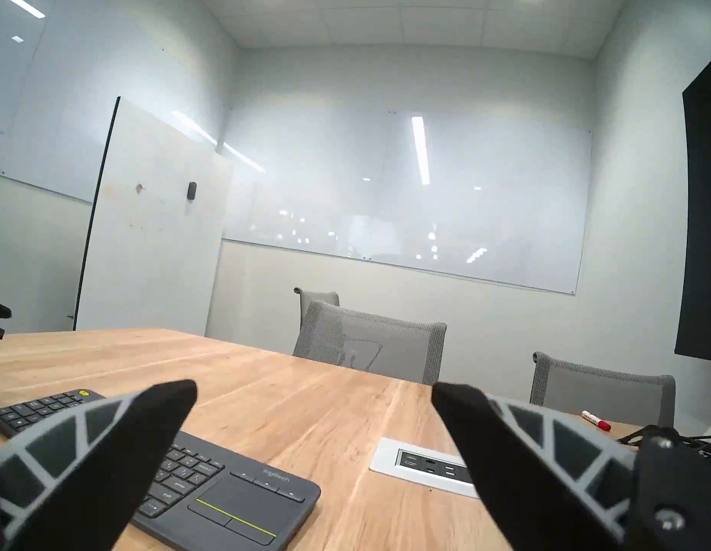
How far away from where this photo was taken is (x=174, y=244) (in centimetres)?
246.5

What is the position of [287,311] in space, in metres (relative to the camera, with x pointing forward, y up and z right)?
(3.041, -0.291, -0.551)

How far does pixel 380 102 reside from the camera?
9.985 ft

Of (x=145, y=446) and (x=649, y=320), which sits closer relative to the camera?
(x=145, y=446)

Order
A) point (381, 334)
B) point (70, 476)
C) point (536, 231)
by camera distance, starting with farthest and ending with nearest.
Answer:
point (536, 231) → point (381, 334) → point (70, 476)

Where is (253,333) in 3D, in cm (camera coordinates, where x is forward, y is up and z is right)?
(308.7, -48.7, -86.1)

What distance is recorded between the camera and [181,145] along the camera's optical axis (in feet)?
7.766

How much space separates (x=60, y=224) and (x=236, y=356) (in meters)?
1.771

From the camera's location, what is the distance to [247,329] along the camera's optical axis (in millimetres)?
3098

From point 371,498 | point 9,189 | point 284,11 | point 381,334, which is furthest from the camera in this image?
point 284,11

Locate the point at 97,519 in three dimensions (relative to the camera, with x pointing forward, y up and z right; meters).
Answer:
(0.058, -0.048, -0.049)

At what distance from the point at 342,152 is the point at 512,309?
1.798 m

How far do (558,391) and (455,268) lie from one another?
1.791 metres

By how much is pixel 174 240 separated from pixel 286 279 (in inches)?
37.82

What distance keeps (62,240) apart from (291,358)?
1.806 meters

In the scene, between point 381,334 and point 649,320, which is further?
point 649,320

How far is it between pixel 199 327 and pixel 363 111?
224.2 cm

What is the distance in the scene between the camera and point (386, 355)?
3.759ft

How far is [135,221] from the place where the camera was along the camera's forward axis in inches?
82.98

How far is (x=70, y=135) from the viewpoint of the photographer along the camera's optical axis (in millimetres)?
1849

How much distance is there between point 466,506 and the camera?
394mm

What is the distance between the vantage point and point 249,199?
10.546ft
